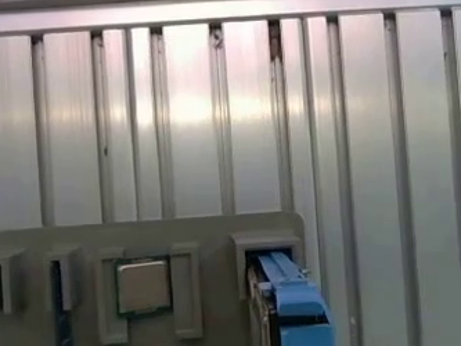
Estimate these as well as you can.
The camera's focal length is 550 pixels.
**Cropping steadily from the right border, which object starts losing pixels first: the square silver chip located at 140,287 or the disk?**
the disk

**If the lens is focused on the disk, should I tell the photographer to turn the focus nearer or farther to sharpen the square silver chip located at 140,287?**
farther

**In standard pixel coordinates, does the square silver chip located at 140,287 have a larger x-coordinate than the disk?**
no

